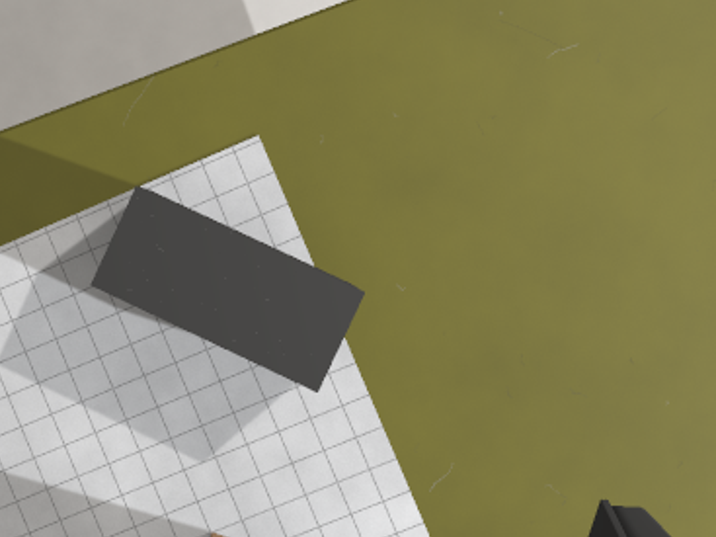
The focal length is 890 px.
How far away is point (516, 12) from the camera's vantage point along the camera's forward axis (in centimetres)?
44.2

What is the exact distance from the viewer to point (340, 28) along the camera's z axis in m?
0.432

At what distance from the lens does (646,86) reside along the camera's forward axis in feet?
1.484

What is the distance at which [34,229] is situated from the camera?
0.418m

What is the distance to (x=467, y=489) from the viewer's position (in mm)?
453

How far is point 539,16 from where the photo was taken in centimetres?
44.4

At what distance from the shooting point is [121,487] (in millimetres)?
430
